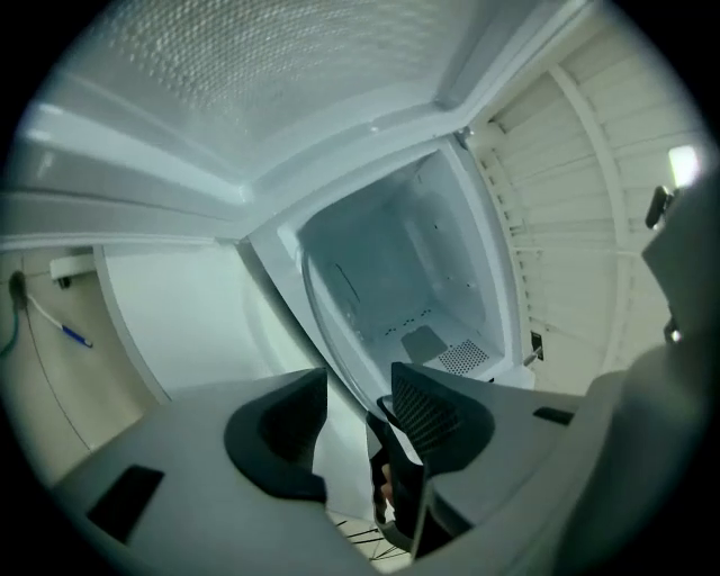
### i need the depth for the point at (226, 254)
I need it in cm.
The camera is 12.5 cm from the point at (226, 254).

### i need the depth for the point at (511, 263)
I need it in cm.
The camera is 15.9 cm from the point at (511, 263).

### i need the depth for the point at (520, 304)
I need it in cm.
The camera is 17.0 cm from the point at (520, 304).

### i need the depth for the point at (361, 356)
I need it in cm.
The camera is 17.6 cm from the point at (361, 356).

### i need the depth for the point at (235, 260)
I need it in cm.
The camera is 13.5 cm from the point at (235, 260).

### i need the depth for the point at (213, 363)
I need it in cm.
The camera is 7.6 cm from the point at (213, 363).

